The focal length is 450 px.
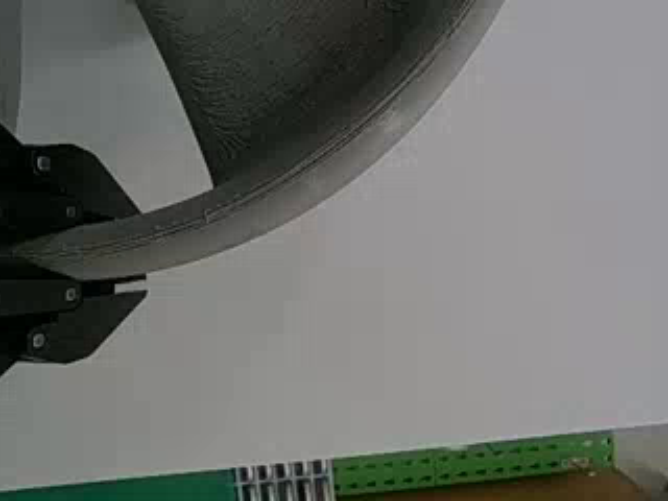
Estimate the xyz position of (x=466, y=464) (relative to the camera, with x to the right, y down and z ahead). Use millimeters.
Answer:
(360, 583, 1219)

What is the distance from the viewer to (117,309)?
0.125 meters

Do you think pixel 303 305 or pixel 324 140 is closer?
pixel 324 140

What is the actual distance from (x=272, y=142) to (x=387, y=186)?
0.499ft

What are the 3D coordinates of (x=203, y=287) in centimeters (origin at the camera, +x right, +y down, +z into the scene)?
(-7.8, 2.2, 26.9)

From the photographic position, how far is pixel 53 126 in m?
0.258

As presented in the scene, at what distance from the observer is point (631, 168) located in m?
0.274

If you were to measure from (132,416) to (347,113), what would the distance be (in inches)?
9.80

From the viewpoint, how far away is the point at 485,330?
0.276 meters

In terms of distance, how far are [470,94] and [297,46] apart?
173 millimetres

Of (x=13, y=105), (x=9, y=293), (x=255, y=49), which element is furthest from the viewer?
(x=13, y=105)

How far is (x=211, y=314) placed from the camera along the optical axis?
0.270 meters

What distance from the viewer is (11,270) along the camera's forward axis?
108 millimetres

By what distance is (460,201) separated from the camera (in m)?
0.270

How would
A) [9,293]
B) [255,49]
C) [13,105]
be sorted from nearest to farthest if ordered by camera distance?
[9,293] < [255,49] < [13,105]

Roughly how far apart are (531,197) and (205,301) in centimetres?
20.5

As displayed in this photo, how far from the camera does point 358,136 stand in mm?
103

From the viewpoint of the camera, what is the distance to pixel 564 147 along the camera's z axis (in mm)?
271

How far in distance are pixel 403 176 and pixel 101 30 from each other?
19.3cm

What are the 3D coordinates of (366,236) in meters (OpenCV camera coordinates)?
(0.019, -0.008, 0.269)

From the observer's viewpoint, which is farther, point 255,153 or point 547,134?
point 547,134

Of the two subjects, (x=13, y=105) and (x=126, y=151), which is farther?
(x=126, y=151)
